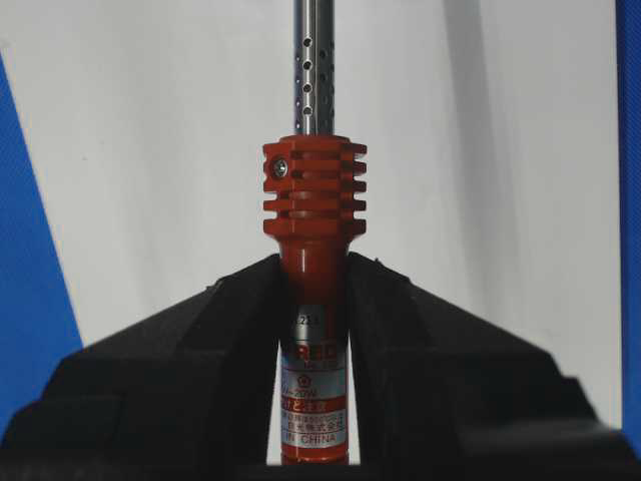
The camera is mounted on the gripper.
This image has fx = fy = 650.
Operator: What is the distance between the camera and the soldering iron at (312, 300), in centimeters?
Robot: 14.8 centimeters.
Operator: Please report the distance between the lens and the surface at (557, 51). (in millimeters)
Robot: 242 millimeters.
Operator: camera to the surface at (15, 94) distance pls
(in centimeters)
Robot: 22.8 centimeters.
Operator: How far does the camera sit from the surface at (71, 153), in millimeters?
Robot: 235 millimeters.
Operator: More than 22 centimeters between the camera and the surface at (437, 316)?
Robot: Nope.
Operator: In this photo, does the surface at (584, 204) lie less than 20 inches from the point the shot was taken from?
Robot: Yep.
